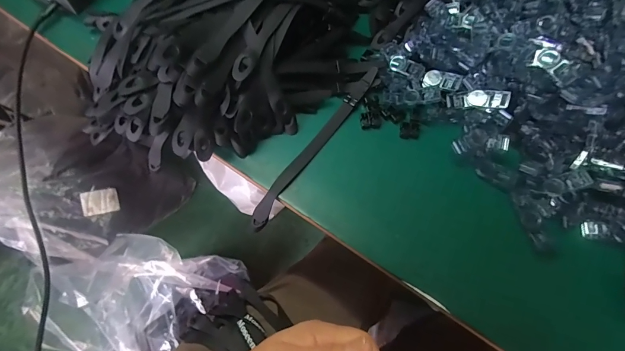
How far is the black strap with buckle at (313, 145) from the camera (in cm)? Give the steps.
Edges: (374, 67), (253, 225)
Actual size ≈ 21.2 cm
Size in pixels = sqrt((374 - 253)^2 + (225 - 67)^2) = 199 px
Focal length ≈ 340 px
Distance = focal length * actual size / size in pixels = 340 * 21.2 / 199 = 36.2 cm
